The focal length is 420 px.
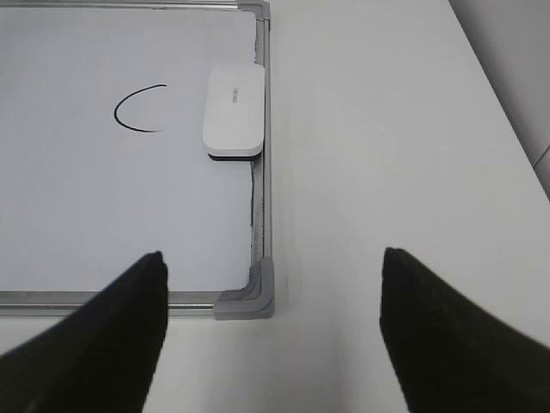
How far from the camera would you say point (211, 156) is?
1.384 ft

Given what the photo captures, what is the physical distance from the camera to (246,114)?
1.430ft

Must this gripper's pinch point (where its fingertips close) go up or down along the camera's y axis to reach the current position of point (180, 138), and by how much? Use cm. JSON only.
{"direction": "up", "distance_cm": 8.1}

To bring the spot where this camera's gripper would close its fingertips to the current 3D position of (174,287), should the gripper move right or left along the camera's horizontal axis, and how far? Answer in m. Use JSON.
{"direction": "left", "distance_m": 0.082}

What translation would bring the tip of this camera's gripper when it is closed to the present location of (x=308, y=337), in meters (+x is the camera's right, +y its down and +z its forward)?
(0.025, 0.088, 0.206)

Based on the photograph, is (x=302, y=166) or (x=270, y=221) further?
(x=302, y=166)

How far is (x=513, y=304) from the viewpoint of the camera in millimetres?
347

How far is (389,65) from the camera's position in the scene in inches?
21.11

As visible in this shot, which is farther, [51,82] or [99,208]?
[51,82]

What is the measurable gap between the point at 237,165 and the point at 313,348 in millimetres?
188

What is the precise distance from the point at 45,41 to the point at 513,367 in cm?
61.5

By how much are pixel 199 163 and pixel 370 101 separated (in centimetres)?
21.5

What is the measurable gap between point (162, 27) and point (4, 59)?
0.635 feet

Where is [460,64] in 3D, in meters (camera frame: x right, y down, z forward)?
(0.233, -0.160, 0.541)

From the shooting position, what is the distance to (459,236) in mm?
386

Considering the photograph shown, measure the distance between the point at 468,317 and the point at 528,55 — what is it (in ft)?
1.659

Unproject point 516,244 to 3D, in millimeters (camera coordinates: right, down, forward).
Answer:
(215, 49, 382)

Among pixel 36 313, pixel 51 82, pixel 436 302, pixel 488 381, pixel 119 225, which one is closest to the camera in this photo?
pixel 488 381

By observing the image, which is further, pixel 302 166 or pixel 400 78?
pixel 400 78

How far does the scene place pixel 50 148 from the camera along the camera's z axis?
43.0 centimetres

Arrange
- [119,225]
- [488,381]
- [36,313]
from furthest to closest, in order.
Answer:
[119,225] > [36,313] > [488,381]

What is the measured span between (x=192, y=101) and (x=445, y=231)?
0.300m

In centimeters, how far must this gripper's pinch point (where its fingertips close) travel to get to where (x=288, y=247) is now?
25.5

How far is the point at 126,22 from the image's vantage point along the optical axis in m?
0.568

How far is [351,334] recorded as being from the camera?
329 mm

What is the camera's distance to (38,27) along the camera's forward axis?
55.6cm

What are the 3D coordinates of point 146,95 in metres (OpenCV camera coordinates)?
(-0.148, -0.108, 0.482)
